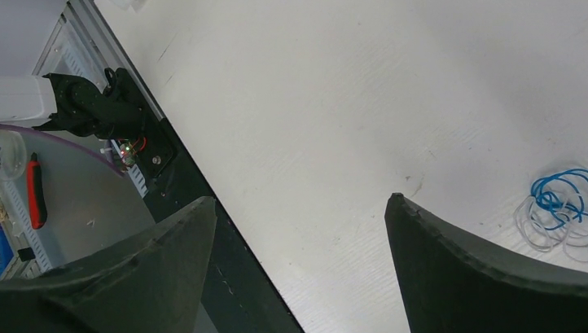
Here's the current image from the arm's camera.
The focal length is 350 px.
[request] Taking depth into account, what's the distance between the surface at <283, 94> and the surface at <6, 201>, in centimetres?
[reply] 78.4
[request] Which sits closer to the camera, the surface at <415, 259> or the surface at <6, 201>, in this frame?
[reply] surface at <415, 259>
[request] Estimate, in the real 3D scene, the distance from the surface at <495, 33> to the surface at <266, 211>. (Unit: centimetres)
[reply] 33.5
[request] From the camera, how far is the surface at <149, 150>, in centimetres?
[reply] 57.9
